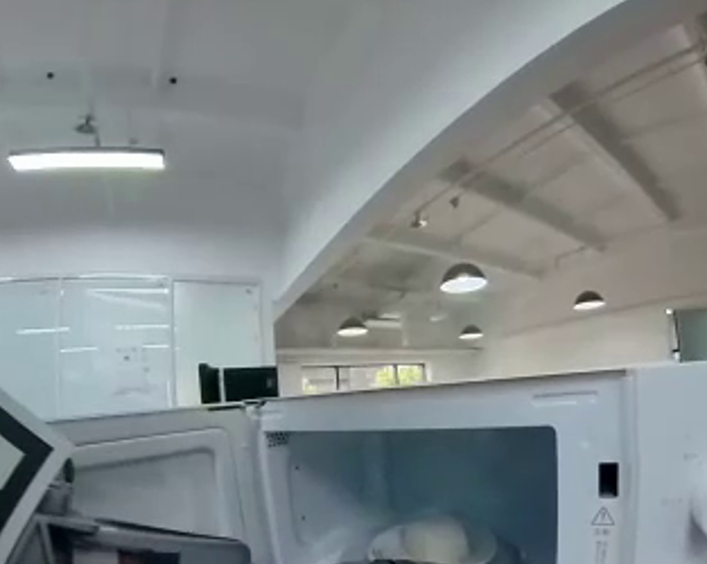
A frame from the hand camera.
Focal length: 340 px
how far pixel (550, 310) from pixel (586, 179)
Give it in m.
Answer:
2.20m
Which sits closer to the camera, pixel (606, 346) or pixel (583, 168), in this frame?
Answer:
pixel (583, 168)
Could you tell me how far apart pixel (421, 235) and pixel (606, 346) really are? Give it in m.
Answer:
3.20m
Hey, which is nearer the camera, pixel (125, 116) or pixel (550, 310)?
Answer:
pixel (125, 116)
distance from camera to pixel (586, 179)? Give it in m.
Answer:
3.67m
